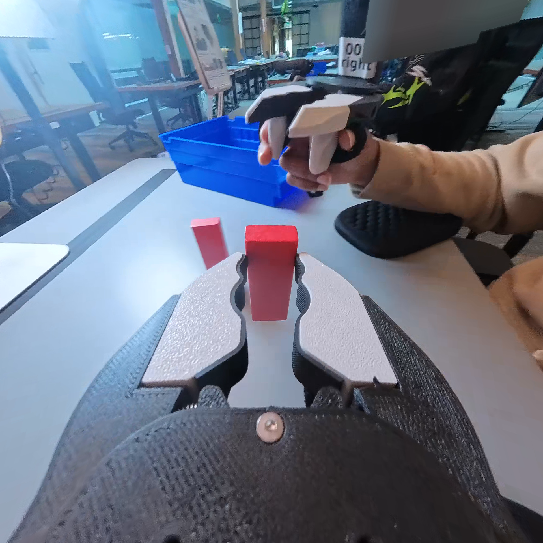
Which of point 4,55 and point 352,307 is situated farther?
point 4,55

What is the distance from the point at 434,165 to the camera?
30.8 cm

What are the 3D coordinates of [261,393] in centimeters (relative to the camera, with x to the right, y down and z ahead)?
(-0.9, 10.6, 19.9)

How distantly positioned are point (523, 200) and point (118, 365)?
464mm

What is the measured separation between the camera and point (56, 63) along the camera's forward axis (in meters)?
3.815

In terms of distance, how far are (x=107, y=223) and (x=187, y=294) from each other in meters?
0.440

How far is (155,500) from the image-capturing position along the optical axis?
4.0 cm

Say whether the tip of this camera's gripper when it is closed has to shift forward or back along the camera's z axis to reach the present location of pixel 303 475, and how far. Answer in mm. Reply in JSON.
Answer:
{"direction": "back", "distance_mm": 101}

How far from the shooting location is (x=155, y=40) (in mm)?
4182

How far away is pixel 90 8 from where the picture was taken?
3.753 metres

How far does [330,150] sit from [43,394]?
342mm

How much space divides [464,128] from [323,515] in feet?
3.943

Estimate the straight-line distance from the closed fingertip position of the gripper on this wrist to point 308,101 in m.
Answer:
0.167

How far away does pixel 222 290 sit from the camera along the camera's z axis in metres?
0.097

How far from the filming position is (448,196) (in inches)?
12.70

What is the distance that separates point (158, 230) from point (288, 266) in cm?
33.9

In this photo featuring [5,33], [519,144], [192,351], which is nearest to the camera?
[192,351]

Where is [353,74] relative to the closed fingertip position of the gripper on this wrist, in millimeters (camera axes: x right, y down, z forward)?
(86, -198, 95)

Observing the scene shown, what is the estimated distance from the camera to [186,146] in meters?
0.449

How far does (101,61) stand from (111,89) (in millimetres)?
1636

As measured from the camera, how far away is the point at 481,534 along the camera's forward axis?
0.122 ft

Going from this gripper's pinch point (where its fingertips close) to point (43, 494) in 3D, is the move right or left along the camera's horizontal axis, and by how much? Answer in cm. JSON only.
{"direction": "left", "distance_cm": 4.3}

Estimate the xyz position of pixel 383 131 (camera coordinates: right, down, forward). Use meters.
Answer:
(0.453, -0.566, 0.919)

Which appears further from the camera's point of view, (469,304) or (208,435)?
(469,304)

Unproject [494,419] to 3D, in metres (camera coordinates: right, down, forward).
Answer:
(0.172, 0.115, 0.176)

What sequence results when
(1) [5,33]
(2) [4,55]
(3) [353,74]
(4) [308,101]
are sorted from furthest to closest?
(2) [4,55], (1) [5,33], (3) [353,74], (4) [308,101]

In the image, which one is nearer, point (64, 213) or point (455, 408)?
point (455, 408)
